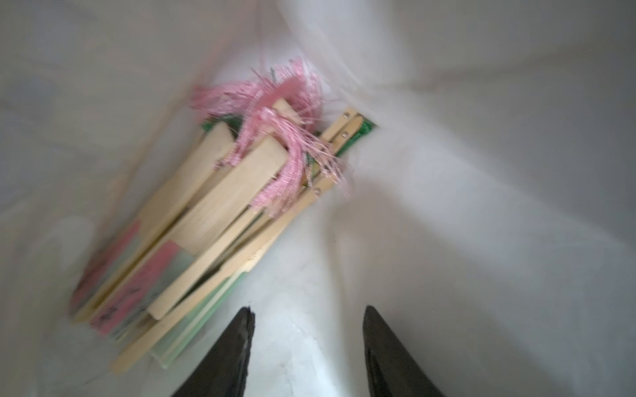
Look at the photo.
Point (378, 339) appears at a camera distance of 8 centimeters.
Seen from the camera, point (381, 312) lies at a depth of 13 centimeters.
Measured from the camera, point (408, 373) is 6 centimeters away.
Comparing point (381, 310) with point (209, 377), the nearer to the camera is point (209, 377).
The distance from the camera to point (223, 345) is 7 centimeters.
